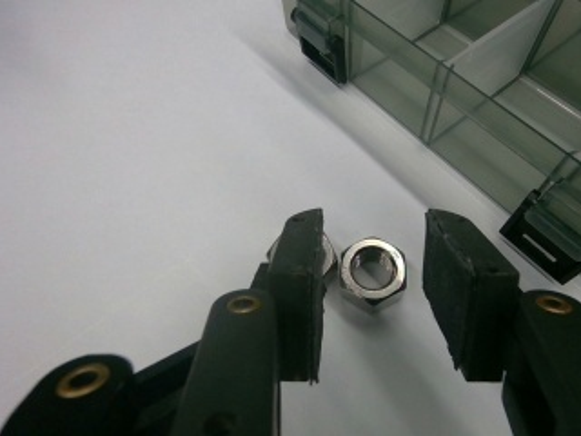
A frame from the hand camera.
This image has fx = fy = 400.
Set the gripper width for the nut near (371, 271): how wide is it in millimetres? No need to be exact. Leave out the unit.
20
